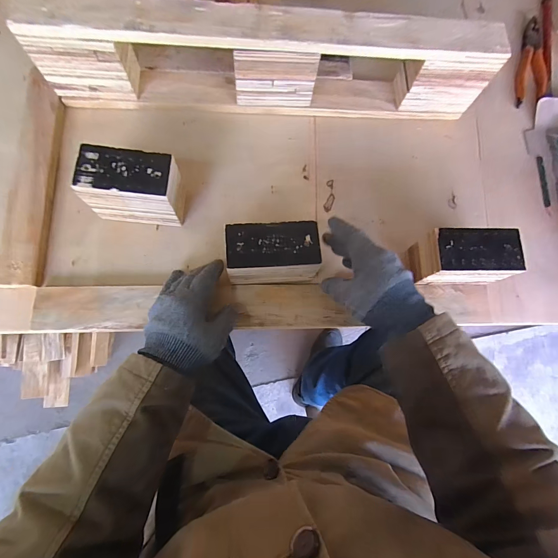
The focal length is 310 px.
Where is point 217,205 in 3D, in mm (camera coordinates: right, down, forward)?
(-96, -113, 486)

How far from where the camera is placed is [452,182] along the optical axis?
1.755 ft

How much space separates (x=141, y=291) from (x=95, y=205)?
13.0 cm

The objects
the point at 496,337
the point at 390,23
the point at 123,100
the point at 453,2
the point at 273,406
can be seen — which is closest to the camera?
the point at 390,23

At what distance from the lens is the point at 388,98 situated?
21.54 inches

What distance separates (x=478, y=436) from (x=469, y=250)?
23.9cm

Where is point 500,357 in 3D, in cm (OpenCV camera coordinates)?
(78.1, 28.0, 108.2)

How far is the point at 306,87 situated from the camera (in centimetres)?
48.5

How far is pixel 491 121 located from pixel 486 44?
0.15 metres

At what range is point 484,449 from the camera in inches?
10.63

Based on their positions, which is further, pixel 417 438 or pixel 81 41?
pixel 81 41

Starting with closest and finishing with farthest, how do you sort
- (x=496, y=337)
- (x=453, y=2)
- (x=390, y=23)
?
(x=390, y=23)
(x=453, y=2)
(x=496, y=337)

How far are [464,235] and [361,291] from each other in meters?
0.19

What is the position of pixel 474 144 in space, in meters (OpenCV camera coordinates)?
(0.340, -0.233, 0.554)

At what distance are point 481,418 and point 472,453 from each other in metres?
0.03

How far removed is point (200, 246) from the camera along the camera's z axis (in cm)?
46.7

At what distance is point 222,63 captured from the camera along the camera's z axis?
517mm

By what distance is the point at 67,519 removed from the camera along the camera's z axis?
0.797ft

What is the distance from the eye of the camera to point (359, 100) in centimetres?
53.4

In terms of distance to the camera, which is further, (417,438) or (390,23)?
(390,23)

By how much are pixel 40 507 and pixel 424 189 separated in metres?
0.62

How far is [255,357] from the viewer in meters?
1.03

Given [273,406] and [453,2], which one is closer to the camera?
[453,2]
